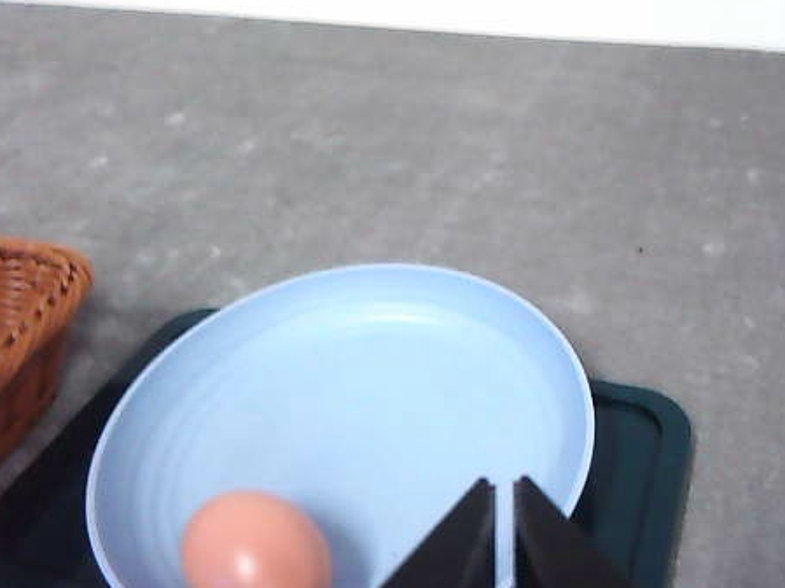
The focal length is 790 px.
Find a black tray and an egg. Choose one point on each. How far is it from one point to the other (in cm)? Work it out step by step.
Black tray: pixel (28, 545), depth ≈ 31.5 cm
Egg: pixel (259, 571), depth ≈ 25.9 cm
Offset across the image ≈ 10.9 cm
Depth offset = 31.5 - 25.9 = 5.6 cm
Total distance = √(offset across the image² + depth offset²) = √(10.9² + 5.6²) = 12.3 cm
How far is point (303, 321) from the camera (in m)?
0.383
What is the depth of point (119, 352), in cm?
40.6
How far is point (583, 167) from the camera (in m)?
0.520
